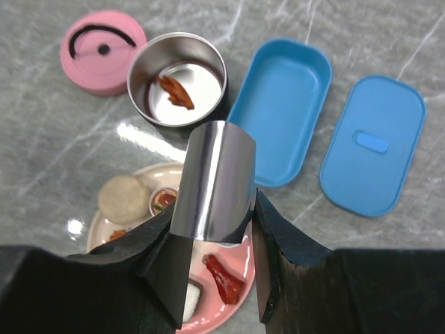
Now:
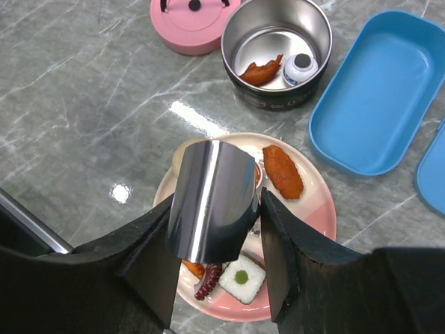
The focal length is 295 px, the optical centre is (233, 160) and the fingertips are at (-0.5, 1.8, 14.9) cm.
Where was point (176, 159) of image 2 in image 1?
[101, 199]
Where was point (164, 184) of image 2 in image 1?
[96, 223]
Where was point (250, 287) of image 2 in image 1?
[187, 306]
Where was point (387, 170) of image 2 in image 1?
[293, 176]
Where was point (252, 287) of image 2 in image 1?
[188, 305]
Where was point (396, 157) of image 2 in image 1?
[298, 166]
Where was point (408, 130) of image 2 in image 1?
[306, 140]
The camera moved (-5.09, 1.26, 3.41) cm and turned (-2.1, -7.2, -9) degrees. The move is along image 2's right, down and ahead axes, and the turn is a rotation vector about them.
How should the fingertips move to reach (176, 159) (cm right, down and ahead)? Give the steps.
Match in image 1: (101, 199)
Lens distortion: small
Corrected for the turn = (101, 199) rotated by (2.1, 7.2, 9) degrees = (140, 169)
Shift in x = 140 - 176 = -36 px
Pixels from centre = 140 - 233 = -93 px
Depth = (focal length * move right - pixels from centre * move ahead) / shift = (295 * (-5.09) - (-93) * 3.41) / (-36) = (-1501.55 - (-317.13)) / (-36) = -1184.42 / (-36) = 32.9 cm
Right of the camera = (x - centre x) * depth / focal length = (176 - 233) * 32.9 / 295 = -6.4 cm
Down from the camera = (y - centre y) * depth / focal length = (159 - 160) * 32.9 / 295 = -0.1 cm
From the fingertips = (right, down, depth) - fingertips = (-6.4, -0.1, 32.9) - (-0.5, 1.8, 14.9) = (-5.9, -1.9, 18.0) cm
Between the fingers? no
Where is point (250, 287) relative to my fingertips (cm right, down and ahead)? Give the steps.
Match in image 1: (187, 306)
Lens distortion: small
Corrected for the turn = (187, 306) rotated by (2.1, 7.2, 9) degrees = (204, 285)
Shift in x = 204 - 250 = -46 px
Pixels from centre = 204 - 233 = -29 px
Depth = (focal length * move right - pixels from centre * move ahead) / shift = (295 * (-5.09) - (-29) * 3.41) / (-46) = (-1501.55 - (-98.89)) / (-46) = -1402.66 / (-46) = 30.5 cm
Right of the camera = (x - centre x) * depth / focal length = (250 - 233) * 30.5 / 295 = 1.8 cm
Down from the camera = (y - centre y) * depth / focal length = (287 - 160) * 30.5 / 295 = 13.1 cm
From the fingertips = (right, down, depth) - fingertips = (1.8, 13.1, 30.5) - (-0.5, 1.8, 14.9) = (2.3, 11.3, 15.6) cm
Between the fingers? no
